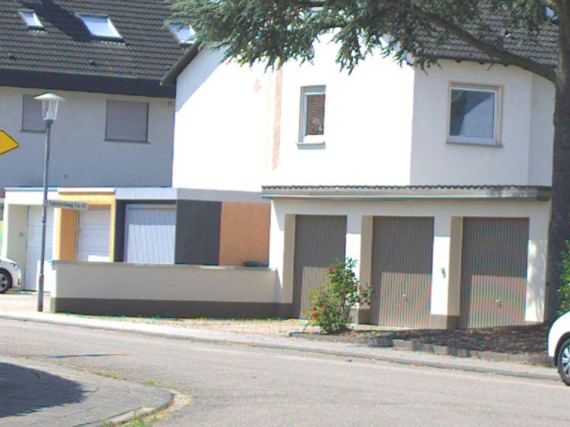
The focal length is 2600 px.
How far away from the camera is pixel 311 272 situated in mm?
53395

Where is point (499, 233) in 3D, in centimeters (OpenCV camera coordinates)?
(393, 37, 4803)

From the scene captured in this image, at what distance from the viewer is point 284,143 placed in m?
65.5

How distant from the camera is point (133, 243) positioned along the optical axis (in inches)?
2372

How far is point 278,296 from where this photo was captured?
53.3 m

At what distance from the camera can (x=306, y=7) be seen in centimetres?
4265

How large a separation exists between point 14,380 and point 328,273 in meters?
28.0

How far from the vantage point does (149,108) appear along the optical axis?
7993 centimetres

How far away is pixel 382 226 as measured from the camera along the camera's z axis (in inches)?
2003

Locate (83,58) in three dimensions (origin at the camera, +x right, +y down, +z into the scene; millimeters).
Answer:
(-6091, -4638, 78354)

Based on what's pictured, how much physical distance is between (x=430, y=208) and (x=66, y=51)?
99.8 feet

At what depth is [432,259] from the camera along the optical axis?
49.9 m

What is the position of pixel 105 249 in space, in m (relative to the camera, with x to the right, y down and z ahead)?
(-4.30, 0.84, 61.99)

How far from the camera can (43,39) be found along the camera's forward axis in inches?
3095
